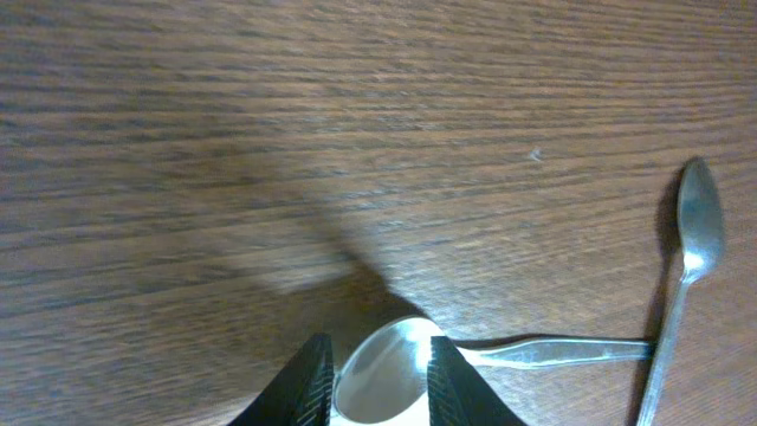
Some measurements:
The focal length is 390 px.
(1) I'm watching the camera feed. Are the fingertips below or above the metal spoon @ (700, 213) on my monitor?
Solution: below
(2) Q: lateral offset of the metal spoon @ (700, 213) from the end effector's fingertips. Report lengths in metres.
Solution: right by 0.131
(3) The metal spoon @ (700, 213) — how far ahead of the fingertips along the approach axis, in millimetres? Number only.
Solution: 68
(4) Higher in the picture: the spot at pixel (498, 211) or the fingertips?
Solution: the spot at pixel (498, 211)
